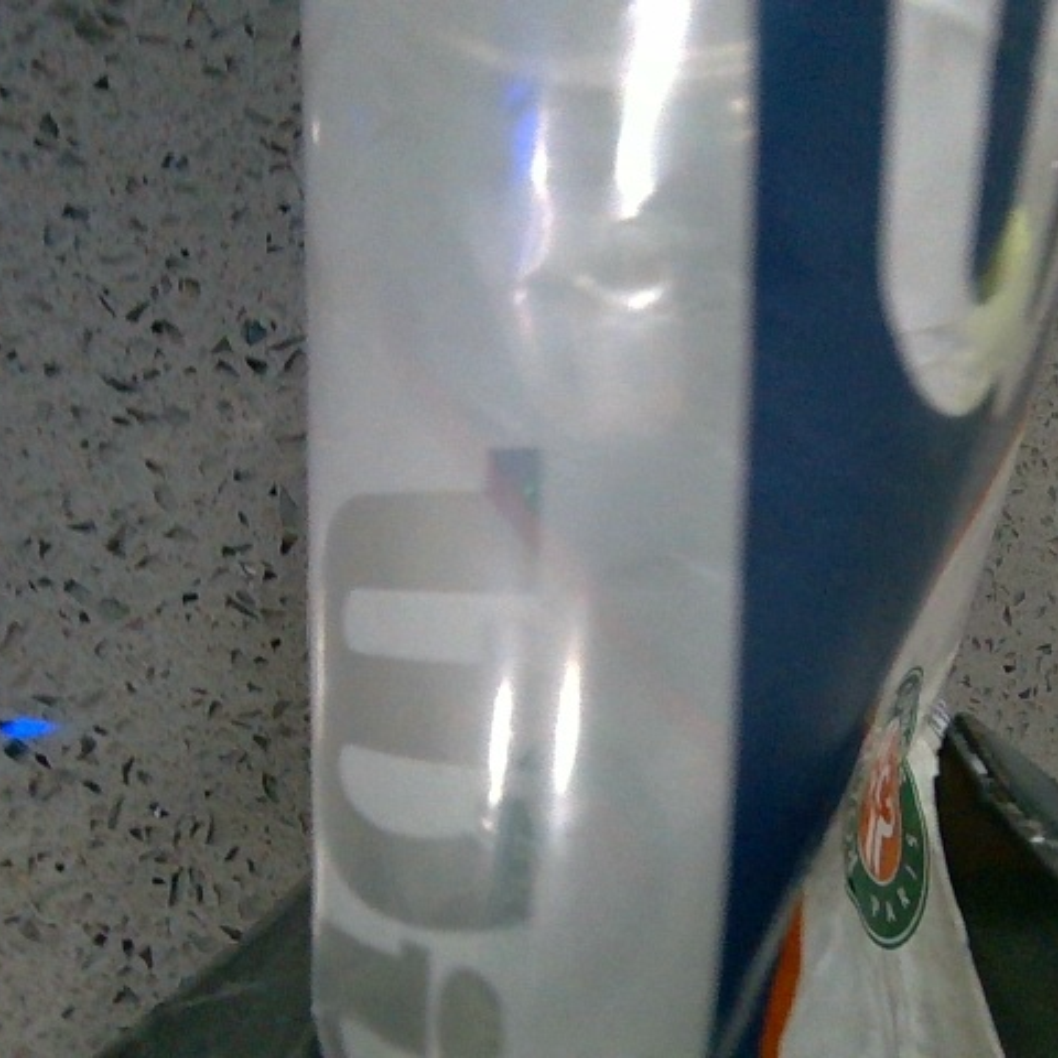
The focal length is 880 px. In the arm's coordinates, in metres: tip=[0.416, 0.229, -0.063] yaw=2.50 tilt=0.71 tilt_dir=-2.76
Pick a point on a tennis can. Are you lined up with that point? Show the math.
Tennis can: pixel (596, 508)
Going straight down, the gripper lands at: (617, 708)
Offset right in the picture ≈ -0.028 m
Offset up in the picture ≈ 0.022 m
Picture right, in the arm's axes = (cos(yaw), sin(yaw)) = (cos(2.50), sin(2.50)) = (-0.801, 0.598)
Picture up, in the arm's axes = (-sin(yaw), cos(yaw)) = (-0.598, -0.801)
Move = offset right · picture right + offset up · picture up = -0.028 · (-0.801, 0.598) + 0.022 · (-0.598, -0.801) = (0.009, -0.034) m
New position = tip + move = (0.416, 0.229) + (0.009, -0.034) = (0.425, 0.195) m
Distance to move = √(0.009² + (-0.034)²) = 0.035 m
Lined up (within 0.02 m)? 0.035 ≥ 0.02, so no
